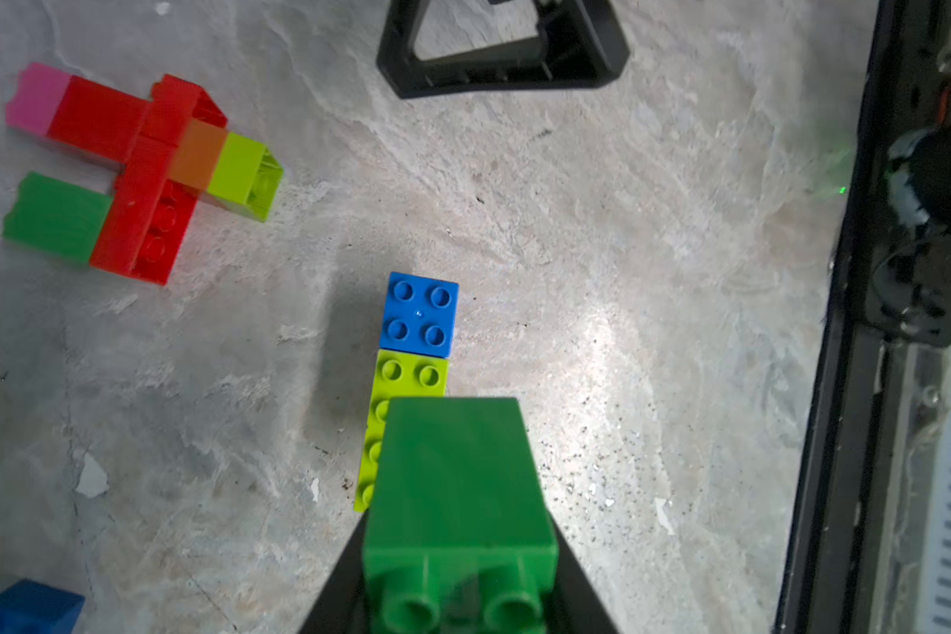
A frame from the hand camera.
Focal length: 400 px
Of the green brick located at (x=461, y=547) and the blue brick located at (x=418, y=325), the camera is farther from the blue brick.
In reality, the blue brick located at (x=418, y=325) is 3.1 cm wide.
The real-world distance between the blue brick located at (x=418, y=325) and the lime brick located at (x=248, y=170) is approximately 11.4 cm.
